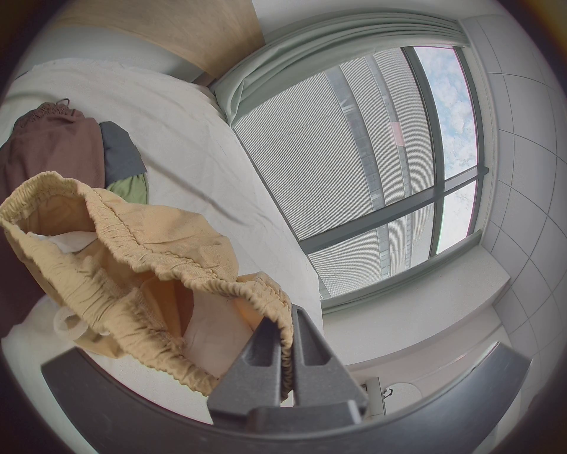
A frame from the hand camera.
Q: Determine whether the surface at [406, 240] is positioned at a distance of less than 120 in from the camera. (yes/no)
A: Yes
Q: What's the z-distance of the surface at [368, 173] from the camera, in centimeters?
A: 118.0 cm
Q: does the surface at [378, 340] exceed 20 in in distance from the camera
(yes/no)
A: Yes
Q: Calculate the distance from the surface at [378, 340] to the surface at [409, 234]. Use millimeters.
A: 1292 mm
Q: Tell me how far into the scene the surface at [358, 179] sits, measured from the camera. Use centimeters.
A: 121.0 cm
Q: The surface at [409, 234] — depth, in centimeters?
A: 142.5 cm
